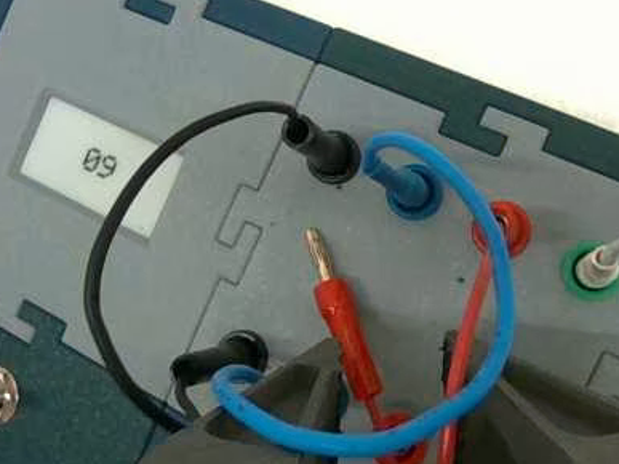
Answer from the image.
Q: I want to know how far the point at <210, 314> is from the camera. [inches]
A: 7.2 inches or so.
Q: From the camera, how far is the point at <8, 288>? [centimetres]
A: It's roughly 20.3 centimetres from the lens.
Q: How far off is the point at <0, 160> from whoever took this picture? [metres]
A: It's 0.208 metres away.
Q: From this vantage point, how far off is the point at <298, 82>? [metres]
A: Roughly 0.180 metres from the viewpoint.
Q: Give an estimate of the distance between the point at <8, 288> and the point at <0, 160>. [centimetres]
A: Looks like 3.8 centimetres.
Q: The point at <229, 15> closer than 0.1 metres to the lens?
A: nope
